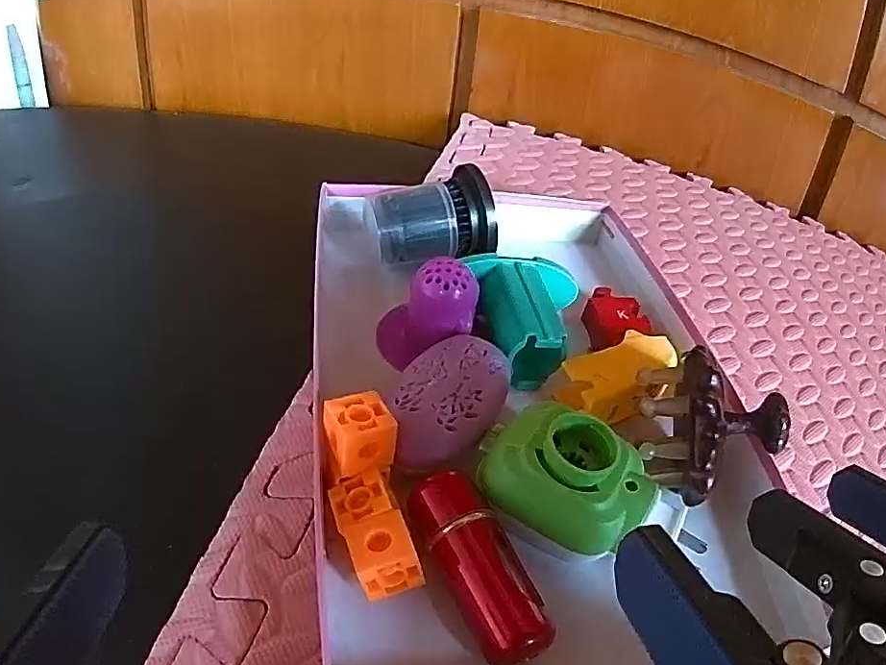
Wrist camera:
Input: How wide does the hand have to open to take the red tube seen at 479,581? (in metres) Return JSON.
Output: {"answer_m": 0.025}
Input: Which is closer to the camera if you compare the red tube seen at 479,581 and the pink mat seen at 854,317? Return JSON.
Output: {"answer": "red tube"}
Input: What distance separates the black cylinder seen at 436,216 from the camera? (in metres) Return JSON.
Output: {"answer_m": 0.300}
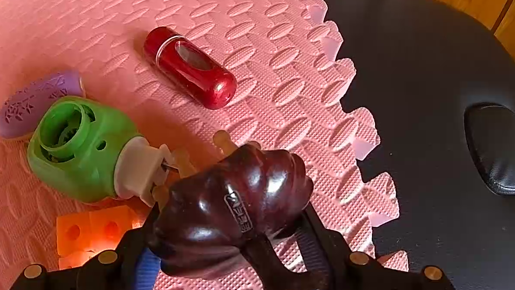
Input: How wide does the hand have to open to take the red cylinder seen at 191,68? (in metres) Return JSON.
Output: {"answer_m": 0.026}
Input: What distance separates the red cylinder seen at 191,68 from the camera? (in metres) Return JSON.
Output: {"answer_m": 0.146}
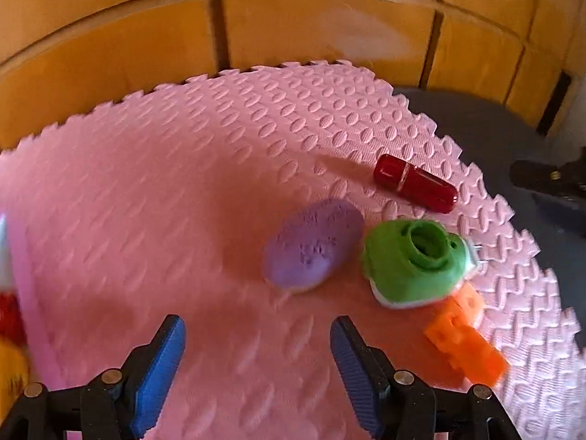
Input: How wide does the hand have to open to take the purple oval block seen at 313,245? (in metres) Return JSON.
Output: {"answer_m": 0.041}
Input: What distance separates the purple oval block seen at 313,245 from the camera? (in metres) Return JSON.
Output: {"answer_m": 0.153}
